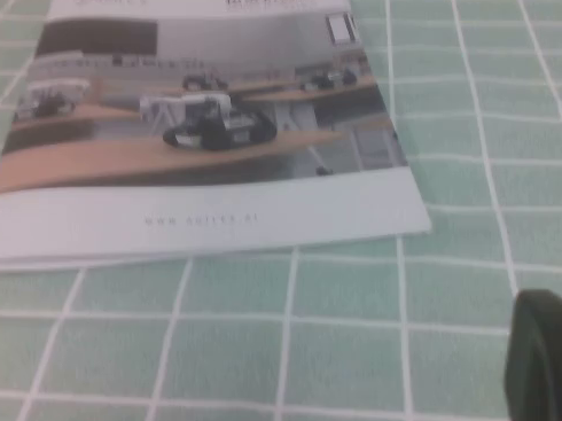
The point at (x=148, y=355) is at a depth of 28.0 cm.
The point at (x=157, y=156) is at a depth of 37.7 cm.
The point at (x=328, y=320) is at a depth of 29.1 cm.
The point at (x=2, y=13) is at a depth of 52.5 cm.
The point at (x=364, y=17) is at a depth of 50.9 cm.
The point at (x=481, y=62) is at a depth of 45.5 cm.
